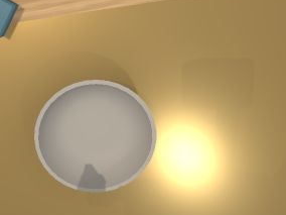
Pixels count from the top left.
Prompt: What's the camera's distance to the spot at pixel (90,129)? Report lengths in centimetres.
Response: 26.3

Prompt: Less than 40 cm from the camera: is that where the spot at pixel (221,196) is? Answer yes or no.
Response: yes

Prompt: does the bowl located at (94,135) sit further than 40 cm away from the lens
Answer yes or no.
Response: no

